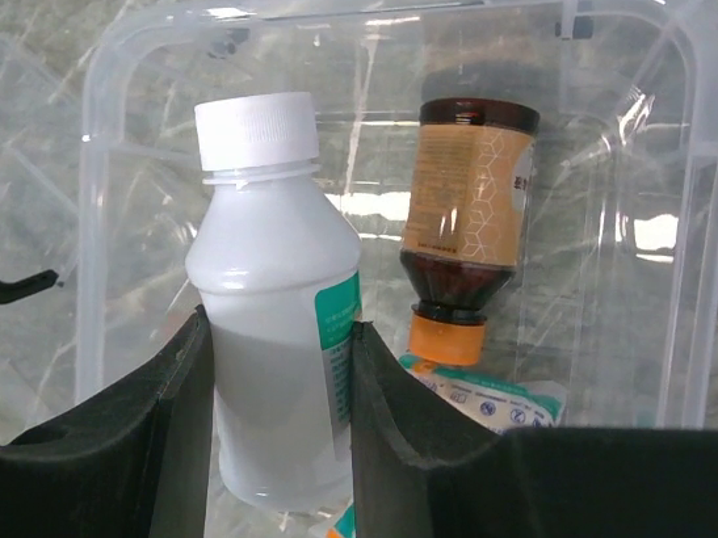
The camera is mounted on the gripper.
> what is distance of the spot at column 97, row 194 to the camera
16.6 cm
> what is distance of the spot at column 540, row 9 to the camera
13.6 cm
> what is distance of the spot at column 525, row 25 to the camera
15.2 cm
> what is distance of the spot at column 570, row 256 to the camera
24.2 cm
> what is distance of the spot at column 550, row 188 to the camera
24.2 cm
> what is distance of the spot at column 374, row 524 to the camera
9.2 cm
